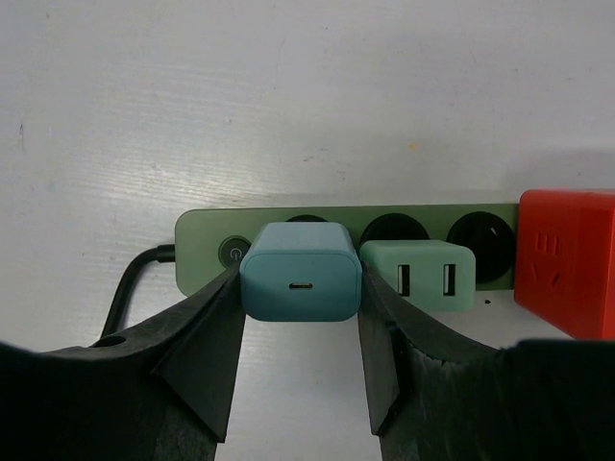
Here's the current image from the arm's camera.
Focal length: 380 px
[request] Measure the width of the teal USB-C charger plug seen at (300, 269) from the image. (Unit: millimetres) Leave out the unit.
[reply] 42
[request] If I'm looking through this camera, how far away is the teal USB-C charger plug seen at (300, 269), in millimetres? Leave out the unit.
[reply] 131
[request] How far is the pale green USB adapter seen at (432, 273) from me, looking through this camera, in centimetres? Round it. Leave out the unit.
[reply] 15
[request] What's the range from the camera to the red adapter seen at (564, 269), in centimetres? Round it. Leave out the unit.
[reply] 16
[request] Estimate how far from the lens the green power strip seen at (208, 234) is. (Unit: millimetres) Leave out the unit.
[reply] 187
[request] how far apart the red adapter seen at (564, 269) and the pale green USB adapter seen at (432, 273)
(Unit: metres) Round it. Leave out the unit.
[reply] 0.06
